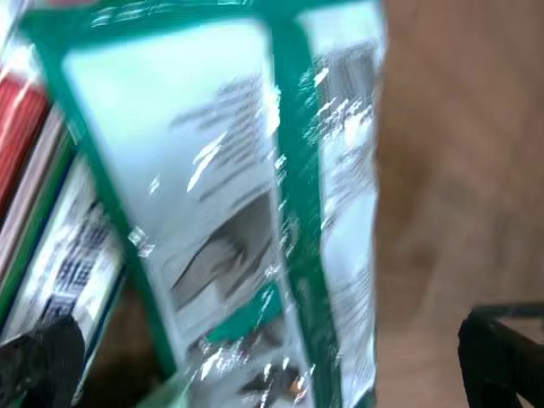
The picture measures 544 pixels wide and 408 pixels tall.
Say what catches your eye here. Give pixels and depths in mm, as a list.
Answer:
- packet [227, 193]: 128 mm

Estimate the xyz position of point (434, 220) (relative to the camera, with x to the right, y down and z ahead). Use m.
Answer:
(0.122, 0.012, 0.275)

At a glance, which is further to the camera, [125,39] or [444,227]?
[444,227]

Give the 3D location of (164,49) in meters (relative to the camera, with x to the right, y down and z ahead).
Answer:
(-0.029, -0.042, 0.099)

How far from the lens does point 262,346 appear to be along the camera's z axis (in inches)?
6.93

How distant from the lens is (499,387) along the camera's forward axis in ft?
0.249

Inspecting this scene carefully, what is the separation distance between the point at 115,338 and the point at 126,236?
0.060 m

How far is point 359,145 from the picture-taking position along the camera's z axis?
0.166 metres

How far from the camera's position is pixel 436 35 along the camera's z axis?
22.4 cm

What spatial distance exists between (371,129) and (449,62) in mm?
113

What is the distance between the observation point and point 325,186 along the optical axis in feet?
0.525

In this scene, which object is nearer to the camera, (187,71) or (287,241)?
(187,71)

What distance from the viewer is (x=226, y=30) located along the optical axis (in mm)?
109

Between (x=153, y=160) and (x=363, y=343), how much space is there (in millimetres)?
174

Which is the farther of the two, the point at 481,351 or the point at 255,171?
the point at 255,171

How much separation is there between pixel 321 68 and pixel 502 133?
9.72 inches

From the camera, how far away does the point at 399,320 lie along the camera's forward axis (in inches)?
10.98

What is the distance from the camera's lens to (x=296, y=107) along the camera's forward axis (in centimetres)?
13.6
